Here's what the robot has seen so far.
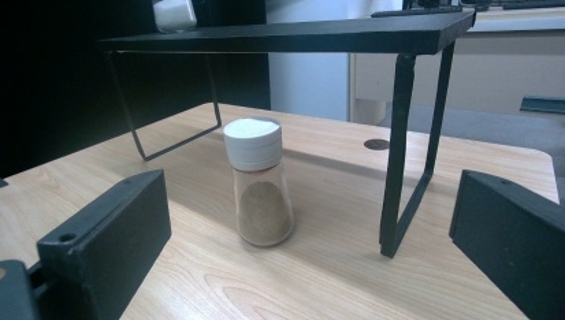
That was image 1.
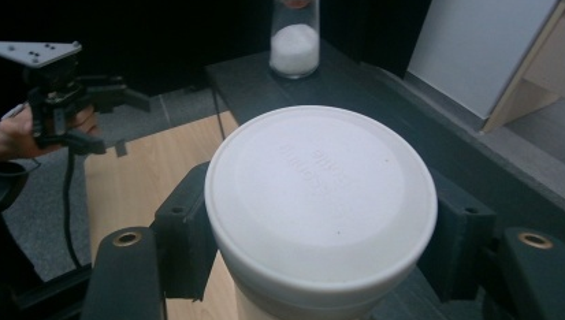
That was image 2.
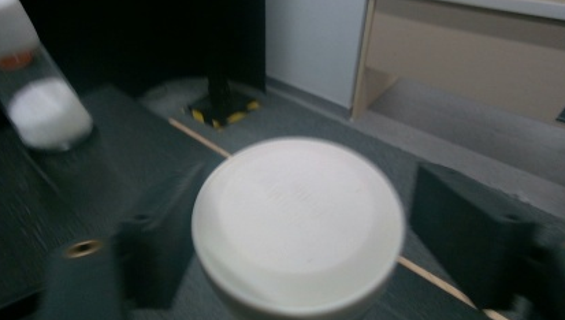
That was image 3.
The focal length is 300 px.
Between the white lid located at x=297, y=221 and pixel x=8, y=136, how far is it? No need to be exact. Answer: 45 centimetres
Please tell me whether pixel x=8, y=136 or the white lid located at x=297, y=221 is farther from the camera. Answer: pixel x=8, y=136
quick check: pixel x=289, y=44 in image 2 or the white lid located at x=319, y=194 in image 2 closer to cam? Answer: the white lid located at x=319, y=194 in image 2
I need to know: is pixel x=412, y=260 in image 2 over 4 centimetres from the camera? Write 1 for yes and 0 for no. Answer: 1
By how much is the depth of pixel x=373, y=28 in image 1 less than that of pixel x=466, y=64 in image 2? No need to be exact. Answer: 126 centimetres
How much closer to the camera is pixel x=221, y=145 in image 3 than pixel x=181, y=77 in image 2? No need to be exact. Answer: 81 centimetres
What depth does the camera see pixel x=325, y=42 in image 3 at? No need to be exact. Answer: 157 centimetres
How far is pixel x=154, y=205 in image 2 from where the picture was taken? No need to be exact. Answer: 61 centimetres
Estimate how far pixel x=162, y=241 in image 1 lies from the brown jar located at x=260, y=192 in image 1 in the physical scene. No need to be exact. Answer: 26 centimetres
